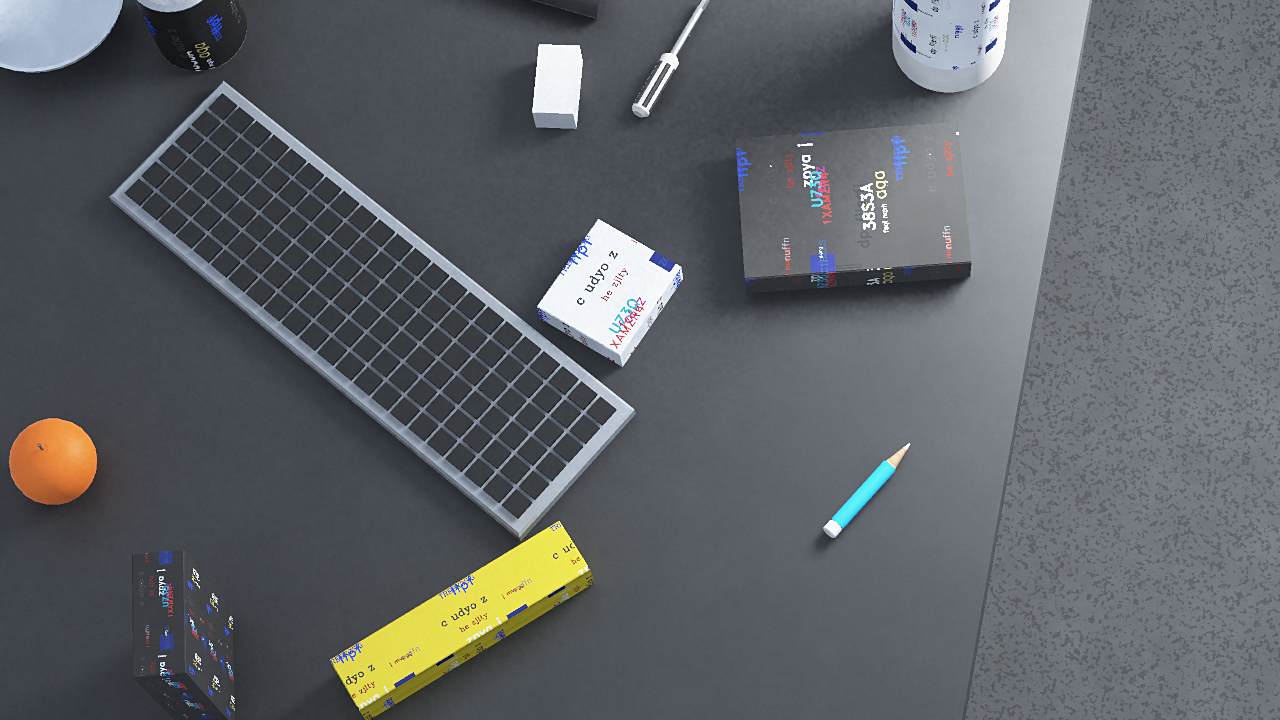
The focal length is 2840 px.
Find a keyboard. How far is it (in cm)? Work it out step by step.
Position in the image: (374, 309)
Edge pixels: (317, 372), (425, 242)
Apparent size = sqrt((425 - 317)**2 + (372 - 242)**2) = 169 px
Physical size ~ 13.1 cm
Distance from the camera = focal length * physical size / apparent size = 2840 * 13.1 / 169 = 220.1 cm
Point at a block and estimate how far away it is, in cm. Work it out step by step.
Position in the image: (557, 86)
Edge pixels: (553, 127), (561, 45)
Apparent size = sqrt((561 - 553)**2 + (127 - 45)**2) = 82 px
Physical size ~ 6.5 cm
Distance from the camera = focal length * physical size / apparent size = 2840 * 6.5 / 82 = 225.1 cm
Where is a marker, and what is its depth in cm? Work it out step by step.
Position in the image: (864, 494)
Edge pixels: (827, 534), (909, 444)
Apparent size = sqrt((909 - 827)**2 + (534 - 444)**2) = 122 px
Physical size ~ 9.3 cm
Distance from the camera = focal length * physical size / apparent size = 2840 * 9.3 / 122 = 216.5 cm
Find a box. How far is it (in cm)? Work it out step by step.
Position in the image: (462, 621)
Edge pixels: (348, 690), (577, 551)
Apparent size = sqrt((577 - 348)**2 + (690 - 551)**2) = 268 px
Physical size ~ 19.3 cm
Distance from the camera = focal length * physical size / apparent size = 2840 * 19.3 / 268 = 204.5 cm
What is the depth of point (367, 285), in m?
2.17
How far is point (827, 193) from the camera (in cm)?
215.9
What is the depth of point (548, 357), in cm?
214.1
